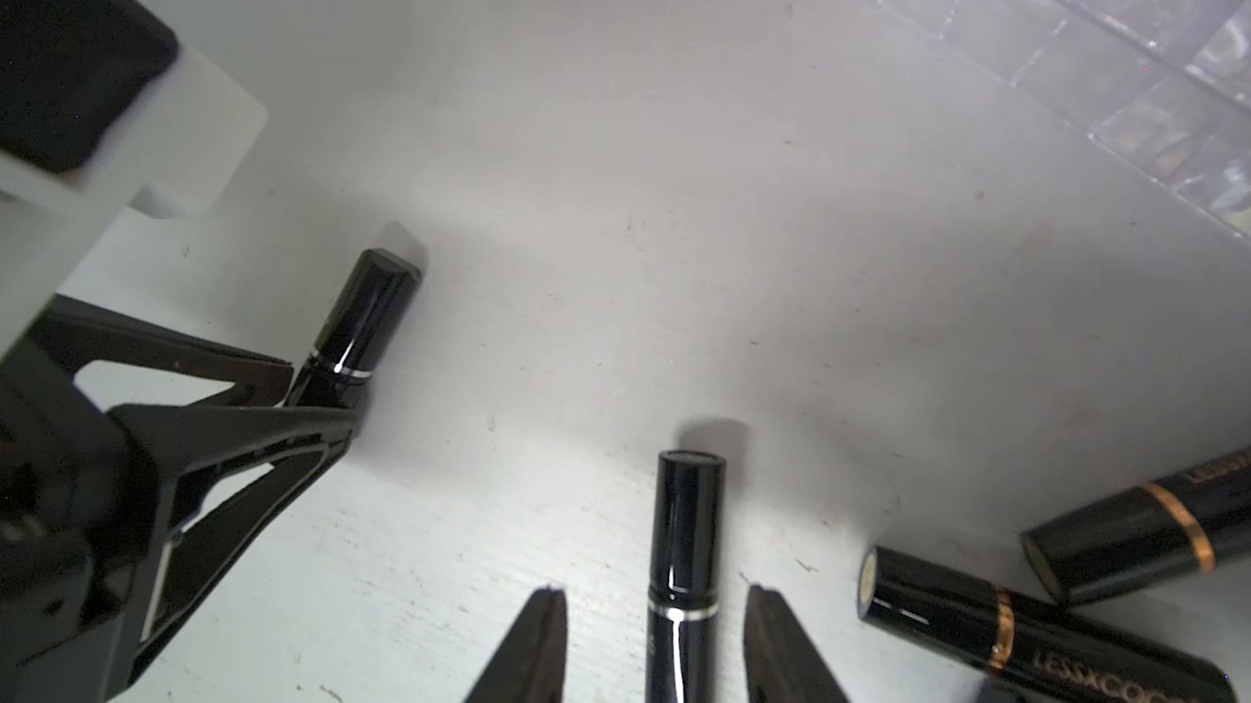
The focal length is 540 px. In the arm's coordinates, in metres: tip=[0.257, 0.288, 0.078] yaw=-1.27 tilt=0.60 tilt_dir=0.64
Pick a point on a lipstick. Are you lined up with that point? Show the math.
Lipstick: at (1043, 649)
Spot straight below the gripper: (694, 527)
Offset right in the picture ≈ 0.084 m
Offset up in the picture ≈ -0.021 m
Picture right, in the arm's axes = (cos(yaw), sin(yaw)) = (cos(-1.27), sin(-1.27)) = (0.296, -0.955)
Picture up, in the arm's axes = (-sin(yaw), cos(yaw)) = (0.955, 0.296)
Move = offset right · picture right + offset up · picture up = 0.084 · (0.296, -0.955) + (-0.021) · (0.955, 0.296) = (0.005, -0.086) m
New position = tip + move = (0.257, 0.288) + (0.005, -0.086) = (0.262, 0.202) m
Distance to move = √(0.005² + (-0.086)²) = 0.086 m
Lined up (within 0.02 m)? 0.086 ≥ 0.02, so no
